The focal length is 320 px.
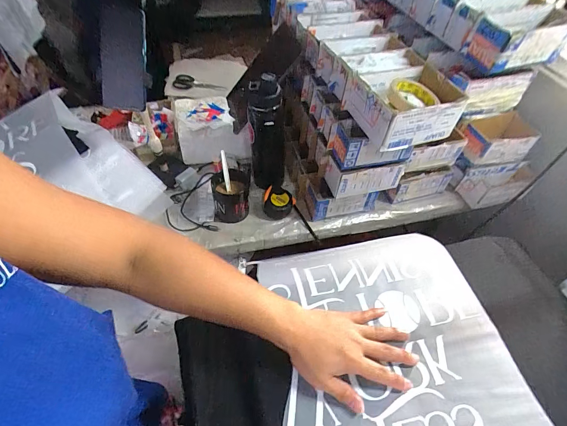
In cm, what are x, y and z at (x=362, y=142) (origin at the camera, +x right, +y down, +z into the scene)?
(14.4, -12.9, 58.5)

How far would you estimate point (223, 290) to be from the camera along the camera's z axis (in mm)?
372

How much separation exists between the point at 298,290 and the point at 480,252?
0.323 m

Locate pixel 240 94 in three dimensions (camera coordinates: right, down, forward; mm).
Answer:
(-98, -267, 720)

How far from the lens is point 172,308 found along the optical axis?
371mm

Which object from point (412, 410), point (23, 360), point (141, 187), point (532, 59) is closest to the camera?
point (23, 360)

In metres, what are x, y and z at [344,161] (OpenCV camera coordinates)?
(0.118, -0.100, 0.625)

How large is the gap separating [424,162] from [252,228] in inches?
17.01

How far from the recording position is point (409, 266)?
0.525 metres

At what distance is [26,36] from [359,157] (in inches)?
70.58

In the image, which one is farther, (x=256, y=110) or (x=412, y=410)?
(x=256, y=110)

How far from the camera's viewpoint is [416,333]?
45.7cm

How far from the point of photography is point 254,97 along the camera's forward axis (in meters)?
0.680

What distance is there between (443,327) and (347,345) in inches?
6.52

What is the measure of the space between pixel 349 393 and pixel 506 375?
0.221 meters

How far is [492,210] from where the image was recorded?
0.822 m

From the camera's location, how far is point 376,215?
0.786m

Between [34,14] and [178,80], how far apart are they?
47.67 inches

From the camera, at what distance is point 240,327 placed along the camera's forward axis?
0.398 meters

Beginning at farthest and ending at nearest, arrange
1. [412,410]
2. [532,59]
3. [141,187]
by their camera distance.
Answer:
[141,187] > [532,59] > [412,410]

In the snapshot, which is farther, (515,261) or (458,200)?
(458,200)

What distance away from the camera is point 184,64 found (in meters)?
1.281

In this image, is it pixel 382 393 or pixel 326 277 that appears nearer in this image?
pixel 382 393
